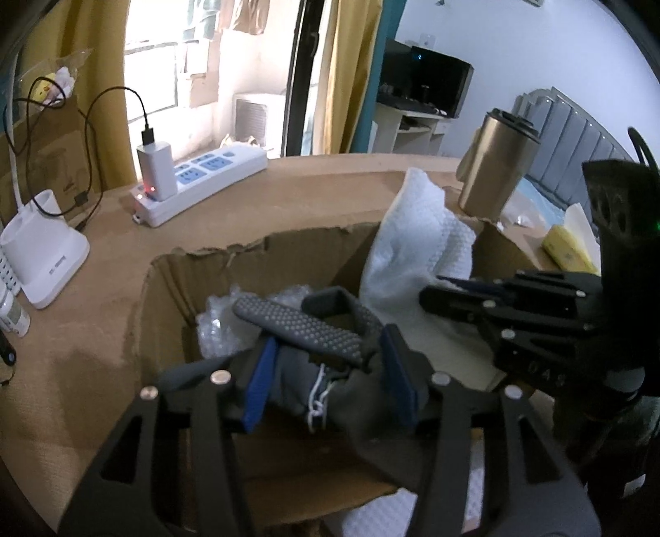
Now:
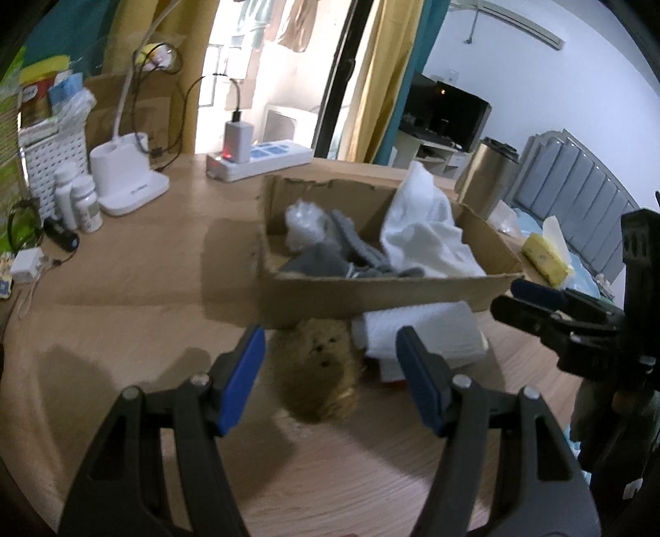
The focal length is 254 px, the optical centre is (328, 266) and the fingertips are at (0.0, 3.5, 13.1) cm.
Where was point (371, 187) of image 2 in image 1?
[339, 230]
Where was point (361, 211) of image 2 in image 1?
[324, 266]
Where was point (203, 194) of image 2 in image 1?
[127, 254]
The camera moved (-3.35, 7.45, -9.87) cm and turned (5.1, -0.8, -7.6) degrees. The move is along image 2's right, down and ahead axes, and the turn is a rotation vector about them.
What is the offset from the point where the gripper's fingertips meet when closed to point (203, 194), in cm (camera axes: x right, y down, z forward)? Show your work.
Same point in image 1: (127, 254)
Lens distortion: too large to triangulate
Depth ≈ 29.4 cm
Right of the camera ≈ -16.4 cm
Down from the camera ≈ -9.5 cm
From the fingertips = (right, down, depth) - fingertips = (-16.4, -9.5, 29.4) - (0.0, 3.5, 13.1) = (-16.4, -13.0, 16.3) cm
Between the fingers? no
